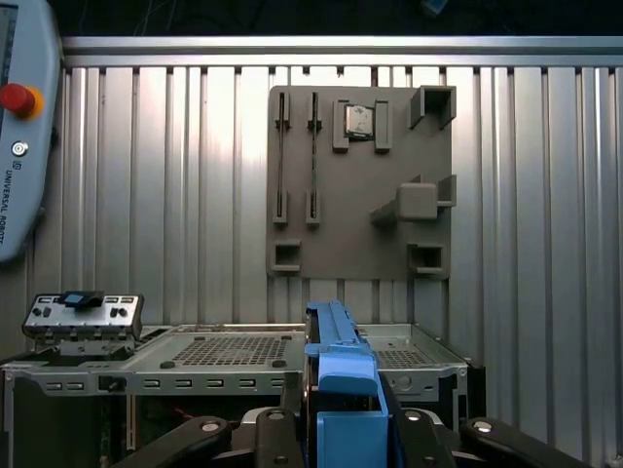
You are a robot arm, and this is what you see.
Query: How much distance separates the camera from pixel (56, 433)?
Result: 331 mm
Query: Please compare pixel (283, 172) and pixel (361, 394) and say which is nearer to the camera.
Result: pixel (361, 394)
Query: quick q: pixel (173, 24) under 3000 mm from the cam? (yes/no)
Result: yes
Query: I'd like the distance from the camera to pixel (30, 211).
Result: 409 mm
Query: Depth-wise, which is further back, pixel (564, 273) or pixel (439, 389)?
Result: pixel (564, 273)
